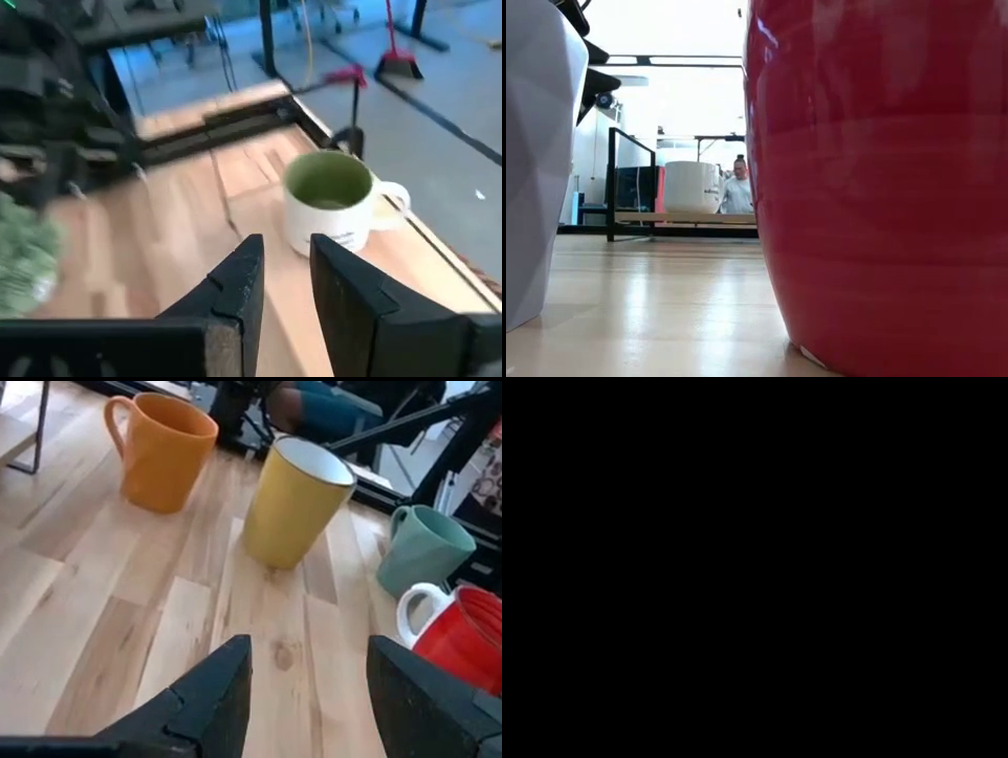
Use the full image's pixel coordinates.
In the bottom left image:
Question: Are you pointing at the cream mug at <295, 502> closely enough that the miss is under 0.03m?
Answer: Yes.

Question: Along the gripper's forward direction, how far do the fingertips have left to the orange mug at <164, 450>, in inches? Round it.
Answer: Around 13in.

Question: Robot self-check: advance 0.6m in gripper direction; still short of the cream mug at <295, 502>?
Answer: No.

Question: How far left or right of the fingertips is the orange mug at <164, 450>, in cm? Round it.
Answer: Left: 12cm.

